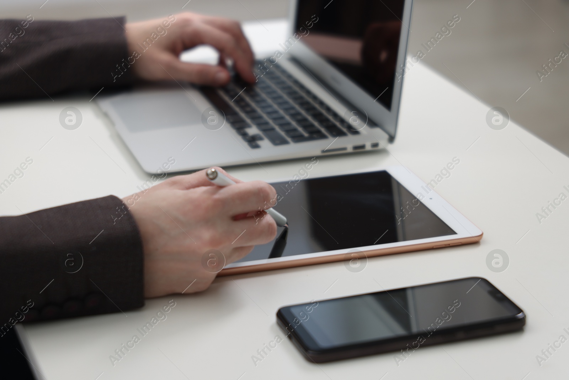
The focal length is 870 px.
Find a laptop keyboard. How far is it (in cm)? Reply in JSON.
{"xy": [277, 110], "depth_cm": 79.9}
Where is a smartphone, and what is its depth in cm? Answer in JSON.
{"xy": [399, 319], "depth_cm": 53.4}
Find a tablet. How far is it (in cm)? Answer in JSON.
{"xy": [357, 221], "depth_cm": 63.6}
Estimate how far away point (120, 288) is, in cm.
55.4
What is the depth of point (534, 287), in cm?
57.5
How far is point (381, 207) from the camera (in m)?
0.654
